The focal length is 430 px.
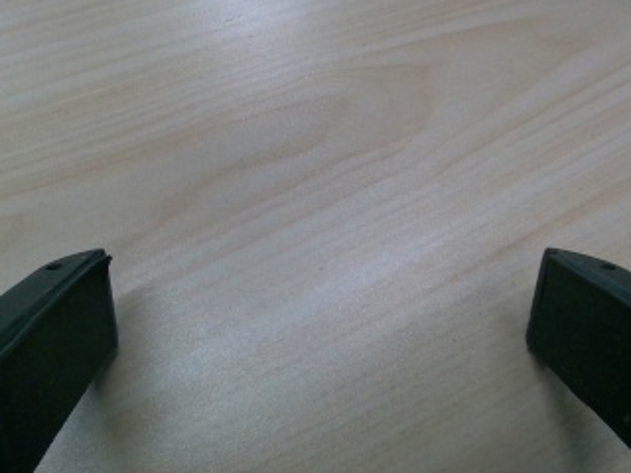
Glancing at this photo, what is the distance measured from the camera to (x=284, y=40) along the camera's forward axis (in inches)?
6.33

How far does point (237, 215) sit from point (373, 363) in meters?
0.056

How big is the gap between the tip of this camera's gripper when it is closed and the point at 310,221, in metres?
0.018

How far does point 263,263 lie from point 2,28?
140mm

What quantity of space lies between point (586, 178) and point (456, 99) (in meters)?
0.047

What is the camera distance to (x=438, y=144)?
0.466ft

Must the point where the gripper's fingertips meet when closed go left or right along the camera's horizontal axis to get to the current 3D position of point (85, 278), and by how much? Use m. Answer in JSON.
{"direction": "left", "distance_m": 0.043}

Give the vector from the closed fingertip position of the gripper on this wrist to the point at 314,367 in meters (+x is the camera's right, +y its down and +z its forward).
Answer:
(0.000, 0.026, -0.004)

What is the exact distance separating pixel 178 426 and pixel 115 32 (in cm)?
14.1

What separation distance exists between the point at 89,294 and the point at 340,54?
0.123m

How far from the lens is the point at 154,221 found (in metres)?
0.123

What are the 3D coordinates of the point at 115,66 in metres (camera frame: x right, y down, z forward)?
(-0.071, -0.061, 0.147)

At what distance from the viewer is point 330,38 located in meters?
0.161

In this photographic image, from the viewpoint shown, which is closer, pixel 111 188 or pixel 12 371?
pixel 12 371

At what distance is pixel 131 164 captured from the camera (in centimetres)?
12.9

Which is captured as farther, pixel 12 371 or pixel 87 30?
pixel 87 30

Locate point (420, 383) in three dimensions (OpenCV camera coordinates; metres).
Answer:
(0.026, 0.037, 0.111)

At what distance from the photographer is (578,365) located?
7.9 centimetres

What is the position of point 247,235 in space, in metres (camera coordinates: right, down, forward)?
(-0.020, 0.000, 0.124)

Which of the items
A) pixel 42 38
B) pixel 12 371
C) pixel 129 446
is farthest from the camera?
pixel 42 38

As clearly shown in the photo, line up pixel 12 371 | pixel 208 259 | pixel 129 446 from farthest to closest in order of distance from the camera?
pixel 208 259, pixel 129 446, pixel 12 371

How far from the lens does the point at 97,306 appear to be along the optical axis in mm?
83

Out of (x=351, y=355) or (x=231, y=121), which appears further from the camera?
(x=231, y=121)

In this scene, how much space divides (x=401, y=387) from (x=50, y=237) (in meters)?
0.107

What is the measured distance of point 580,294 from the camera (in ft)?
0.251

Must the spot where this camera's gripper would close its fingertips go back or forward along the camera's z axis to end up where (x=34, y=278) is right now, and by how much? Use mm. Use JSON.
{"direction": "back", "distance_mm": 41}

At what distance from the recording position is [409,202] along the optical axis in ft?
0.434
